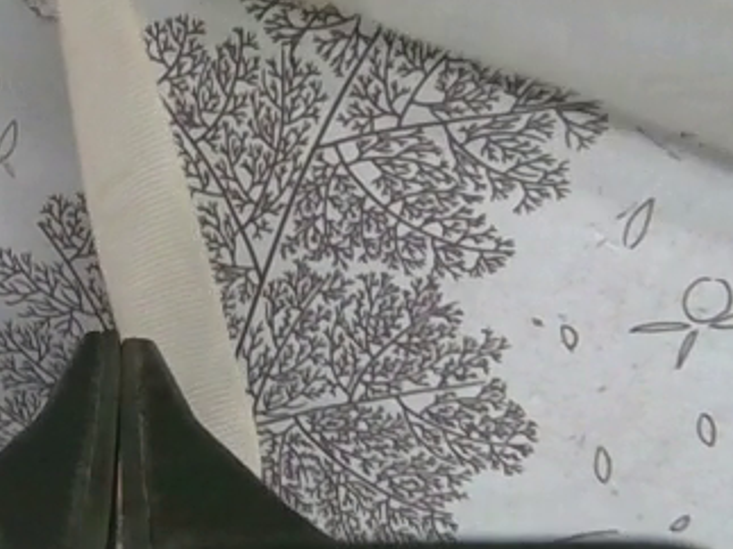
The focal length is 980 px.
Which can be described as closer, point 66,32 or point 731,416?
point 66,32

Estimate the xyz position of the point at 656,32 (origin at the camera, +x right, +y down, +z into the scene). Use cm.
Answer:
(3.6, -3.1, 13.6)

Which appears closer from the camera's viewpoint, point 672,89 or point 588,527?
point 672,89

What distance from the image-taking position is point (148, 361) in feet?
0.421

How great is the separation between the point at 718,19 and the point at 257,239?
69 mm

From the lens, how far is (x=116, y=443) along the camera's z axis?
100 millimetres

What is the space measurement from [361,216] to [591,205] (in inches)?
1.29

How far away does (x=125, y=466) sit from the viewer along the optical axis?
9.5 cm

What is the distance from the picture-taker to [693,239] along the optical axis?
153mm

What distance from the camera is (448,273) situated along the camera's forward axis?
0.508 feet

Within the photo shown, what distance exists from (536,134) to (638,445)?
1.98 inches

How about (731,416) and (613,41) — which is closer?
(613,41)

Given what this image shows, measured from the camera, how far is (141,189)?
0.484ft

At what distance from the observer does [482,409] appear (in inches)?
6.33

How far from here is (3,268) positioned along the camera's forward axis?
6.15 inches

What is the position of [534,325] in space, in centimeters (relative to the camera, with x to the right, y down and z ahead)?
(2.4, 0.8, 15.7)

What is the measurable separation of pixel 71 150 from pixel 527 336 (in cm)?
7.6

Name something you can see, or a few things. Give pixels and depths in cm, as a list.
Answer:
- ribbon [132, 166]: 14.7 cm
